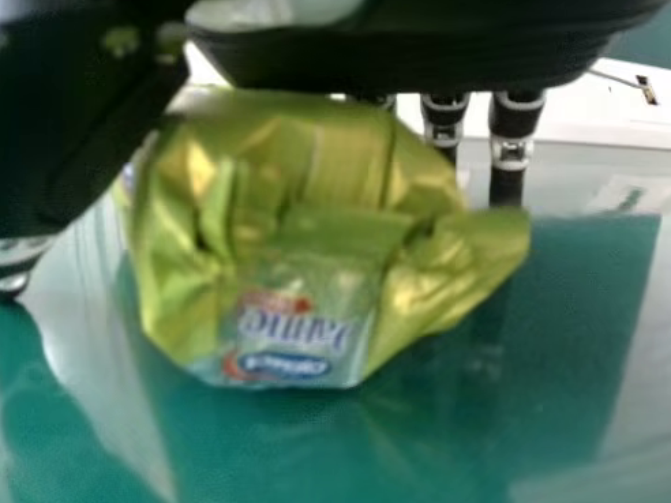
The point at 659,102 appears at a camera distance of 477 mm.
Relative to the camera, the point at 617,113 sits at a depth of 462 mm.
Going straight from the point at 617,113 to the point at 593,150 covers 78 mm.
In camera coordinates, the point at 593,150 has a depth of 427 mm.
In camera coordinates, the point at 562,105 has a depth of 458 mm.
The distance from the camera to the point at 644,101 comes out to 473 mm.
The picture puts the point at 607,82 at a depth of 475 mm.
